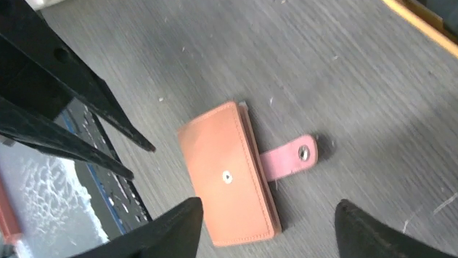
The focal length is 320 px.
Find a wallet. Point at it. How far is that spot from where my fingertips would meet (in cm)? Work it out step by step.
Where the fingertips would meet: pixel (266, 205), depth: about 14.9 cm
Wallet: pixel (232, 172), depth: about 23.6 cm
Ahead = object depth - fingertip depth = 23.6 - 14.9 = 8.7 cm
Right of the fingertips: about -2.7 cm
Down from the fingertips: about -1.4 cm
Distance = sqrt(ahead^2 + right^2 + down^2) = sqrt(8.7^2 + (-2.7)^2 + (-1.4)^2) = 9.2 cm
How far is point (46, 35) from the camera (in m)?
0.17
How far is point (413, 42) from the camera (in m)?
0.17
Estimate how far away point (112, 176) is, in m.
0.39
